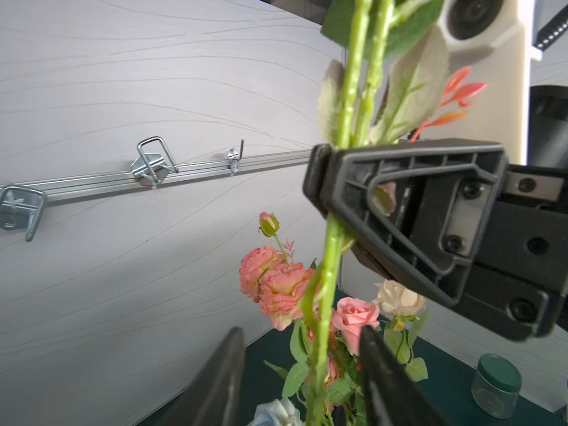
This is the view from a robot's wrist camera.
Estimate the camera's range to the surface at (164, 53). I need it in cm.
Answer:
48.7 centimetres
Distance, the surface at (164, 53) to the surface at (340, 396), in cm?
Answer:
62.9 centimetres
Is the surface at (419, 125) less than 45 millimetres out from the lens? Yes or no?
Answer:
no
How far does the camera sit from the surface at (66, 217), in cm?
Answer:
46.0 centimetres
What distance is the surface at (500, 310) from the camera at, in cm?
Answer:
9.0 centimetres
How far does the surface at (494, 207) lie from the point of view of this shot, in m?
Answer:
0.097 metres
